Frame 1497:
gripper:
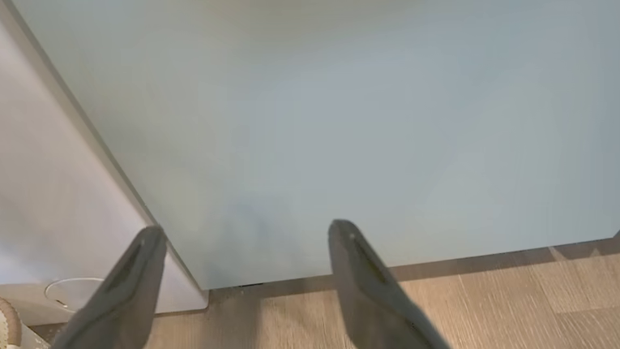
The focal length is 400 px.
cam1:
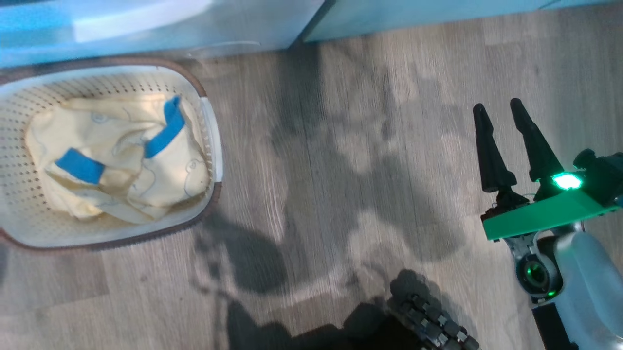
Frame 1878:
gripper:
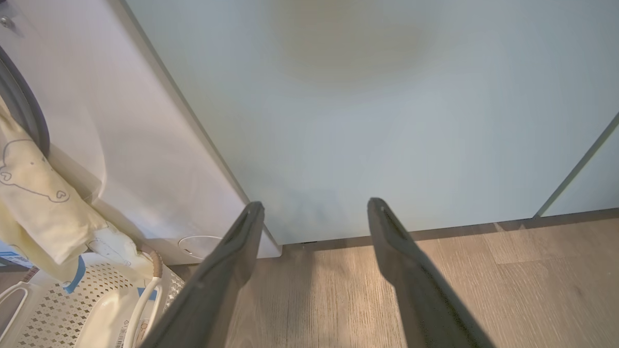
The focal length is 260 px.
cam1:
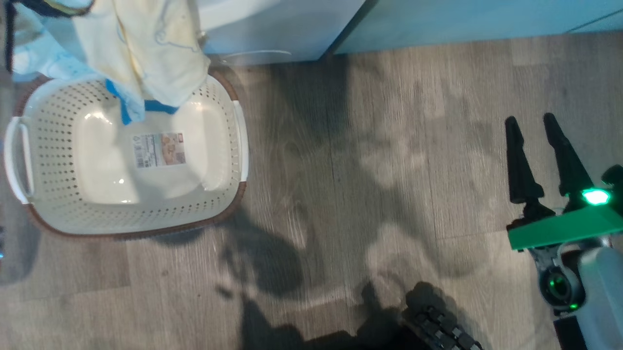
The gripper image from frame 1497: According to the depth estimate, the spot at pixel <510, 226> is 38.8 centimeters from the camera.
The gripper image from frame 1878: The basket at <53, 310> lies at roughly 44.8 centimeters from the camera.
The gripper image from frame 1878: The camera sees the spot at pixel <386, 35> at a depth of 17.9 centimeters.
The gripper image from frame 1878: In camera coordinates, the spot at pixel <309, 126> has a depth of 24.1 centimeters.
